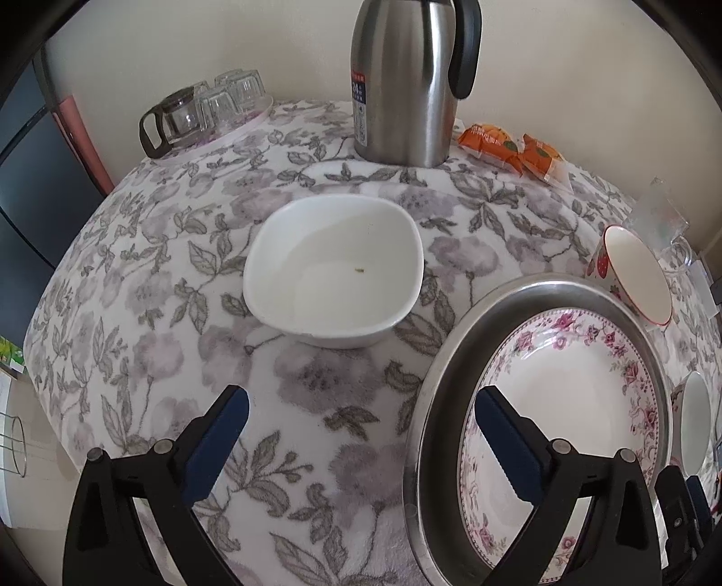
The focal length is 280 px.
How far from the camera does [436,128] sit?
0.254 m

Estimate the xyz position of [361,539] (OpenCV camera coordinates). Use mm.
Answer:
(1, 153, 137)

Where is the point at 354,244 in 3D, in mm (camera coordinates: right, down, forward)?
(-5, -54, 222)

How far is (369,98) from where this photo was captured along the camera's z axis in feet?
0.764

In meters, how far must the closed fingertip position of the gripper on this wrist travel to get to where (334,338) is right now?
0.026

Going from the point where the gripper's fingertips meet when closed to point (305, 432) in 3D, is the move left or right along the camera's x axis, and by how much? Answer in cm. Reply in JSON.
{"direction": "left", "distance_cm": 3.7}

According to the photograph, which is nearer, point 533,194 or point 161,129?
point 533,194

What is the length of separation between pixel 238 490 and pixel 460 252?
26.7 cm

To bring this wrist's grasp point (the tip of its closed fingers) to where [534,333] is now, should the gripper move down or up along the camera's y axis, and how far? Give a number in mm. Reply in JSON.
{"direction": "up", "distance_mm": 20}

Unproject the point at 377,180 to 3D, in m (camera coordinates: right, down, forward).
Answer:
(0.020, -0.146, 0.287)

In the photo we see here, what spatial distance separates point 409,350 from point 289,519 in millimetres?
151

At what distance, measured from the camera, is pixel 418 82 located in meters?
0.202

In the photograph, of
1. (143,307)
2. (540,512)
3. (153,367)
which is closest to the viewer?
(540,512)

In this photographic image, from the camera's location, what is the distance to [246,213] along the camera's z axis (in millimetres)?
261

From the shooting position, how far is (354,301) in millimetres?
219

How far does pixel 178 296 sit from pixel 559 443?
0.297m

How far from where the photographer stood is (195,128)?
1.189 feet

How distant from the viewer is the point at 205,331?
211 millimetres

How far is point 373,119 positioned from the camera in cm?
25.4

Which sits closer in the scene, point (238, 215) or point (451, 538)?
point (451, 538)

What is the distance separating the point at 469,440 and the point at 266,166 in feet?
1.209

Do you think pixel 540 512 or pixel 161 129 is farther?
pixel 161 129

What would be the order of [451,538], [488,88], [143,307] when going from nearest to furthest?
[451,538]
[143,307]
[488,88]

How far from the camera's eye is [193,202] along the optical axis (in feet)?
0.966

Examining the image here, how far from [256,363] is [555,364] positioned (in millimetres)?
219

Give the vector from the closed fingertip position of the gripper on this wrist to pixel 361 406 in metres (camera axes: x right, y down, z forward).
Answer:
(0.002, 0.031, 0.052)

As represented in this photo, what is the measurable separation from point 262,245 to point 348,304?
81 millimetres
